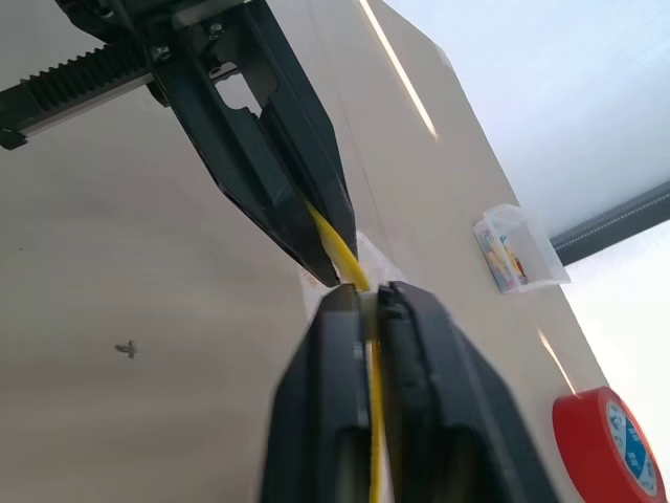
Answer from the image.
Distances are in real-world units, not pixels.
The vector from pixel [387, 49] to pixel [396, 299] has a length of 57.0 centimetres.
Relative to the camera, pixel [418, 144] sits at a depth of 48.0 centimetres.
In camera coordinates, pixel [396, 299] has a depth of 8.1 centimetres.
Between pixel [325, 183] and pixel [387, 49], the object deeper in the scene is pixel [387, 49].
